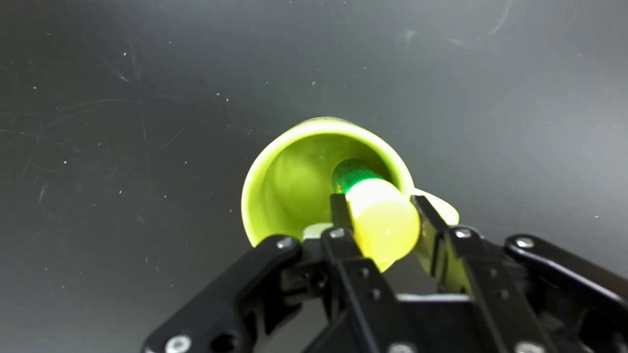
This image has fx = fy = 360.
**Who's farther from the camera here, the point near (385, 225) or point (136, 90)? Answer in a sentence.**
Checking the point near (385, 225) against point (136, 90), the farther from the camera turns out to be point (136, 90).

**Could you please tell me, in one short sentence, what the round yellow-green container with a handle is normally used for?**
It is a cup, normally used for holding drinks.

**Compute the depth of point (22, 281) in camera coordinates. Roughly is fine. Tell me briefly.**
The picture puts point (22, 281) at a depth of 0.30 m.

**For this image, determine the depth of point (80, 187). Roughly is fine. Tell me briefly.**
Point (80, 187) is at a depth of 0.28 m.

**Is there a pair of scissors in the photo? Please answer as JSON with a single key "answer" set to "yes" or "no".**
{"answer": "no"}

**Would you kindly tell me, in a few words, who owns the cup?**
Can't tell from the photo.

